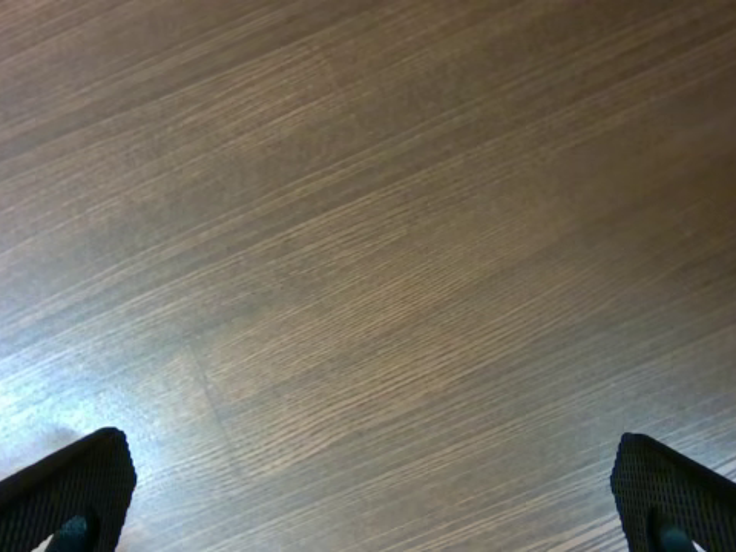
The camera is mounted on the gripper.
Depth to the point at 232,427, please.
Roughly 32.8 cm.
If you stretched a string from the point at 443,59 straight to the point at 164,482, how long would it be?
Roughly 33.8 cm.
i need the depth for the point at 629,344
Roughly 31.4 cm.
